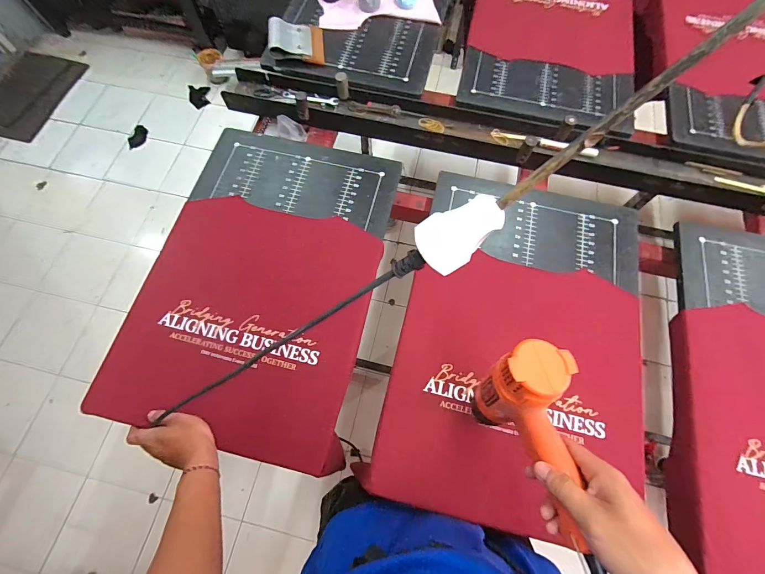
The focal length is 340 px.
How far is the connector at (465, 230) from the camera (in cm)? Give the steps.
Opposite edges: (422, 257), (498, 205)
Actual size ≈ 7.3 cm
Size in pixels = sqrt((498 - 422)^2 + (257 - 205)^2) = 92 px
Depth = focal length * actual size / size in pixels = 340 * 7.3 / 92 = 27.0 cm
